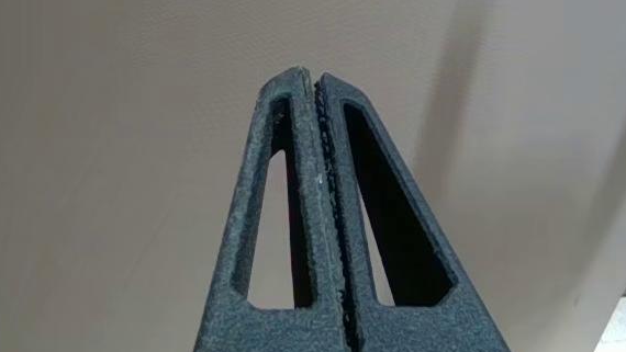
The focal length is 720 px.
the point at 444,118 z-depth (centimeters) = 56.0
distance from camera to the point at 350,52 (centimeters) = 49.9
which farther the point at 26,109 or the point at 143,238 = point at 143,238
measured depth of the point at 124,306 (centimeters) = 64.9
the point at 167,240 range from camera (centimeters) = 59.7
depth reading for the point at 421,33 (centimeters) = 49.9
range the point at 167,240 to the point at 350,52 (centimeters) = 22.7
